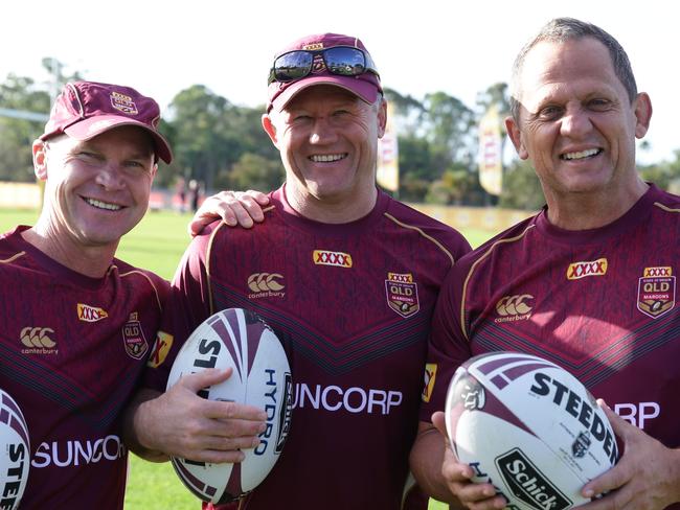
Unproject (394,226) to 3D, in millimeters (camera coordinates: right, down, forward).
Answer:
(271, -142, 3787)

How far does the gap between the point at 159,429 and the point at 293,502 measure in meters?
0.73

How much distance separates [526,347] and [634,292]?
1.55 feet

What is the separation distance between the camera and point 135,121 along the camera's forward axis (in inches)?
137

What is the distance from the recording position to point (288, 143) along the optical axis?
3660mm

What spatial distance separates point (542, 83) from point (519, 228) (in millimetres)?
670

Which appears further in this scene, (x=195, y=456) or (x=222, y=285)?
(x=222, y=285)

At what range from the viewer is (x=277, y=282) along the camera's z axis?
3572mm

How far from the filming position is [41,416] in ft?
10.5

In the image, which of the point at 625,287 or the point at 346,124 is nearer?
the point at 625,287

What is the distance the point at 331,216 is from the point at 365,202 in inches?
7.6

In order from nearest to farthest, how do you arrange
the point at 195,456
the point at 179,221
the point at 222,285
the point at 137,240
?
the point at 195,456 < the point at 222,285 < the point at 137,240 < the point at 179,221

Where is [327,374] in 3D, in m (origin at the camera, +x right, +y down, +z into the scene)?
(-0.05, 0.54, 3.46)

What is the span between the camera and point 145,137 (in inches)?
143

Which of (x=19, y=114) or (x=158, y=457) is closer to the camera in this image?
(x=158, y=457)

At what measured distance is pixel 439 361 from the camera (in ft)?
11.0

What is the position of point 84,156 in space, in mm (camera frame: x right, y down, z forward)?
(-1169, -452, 3508)

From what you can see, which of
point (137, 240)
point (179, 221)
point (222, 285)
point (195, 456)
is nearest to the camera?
point (195, 456)

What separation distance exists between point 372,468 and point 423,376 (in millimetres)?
476

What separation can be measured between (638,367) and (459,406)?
29.1 inches

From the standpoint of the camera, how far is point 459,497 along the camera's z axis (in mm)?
2760

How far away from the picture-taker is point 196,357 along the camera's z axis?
10.3 ft

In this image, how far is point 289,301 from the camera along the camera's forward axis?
3.54 metres
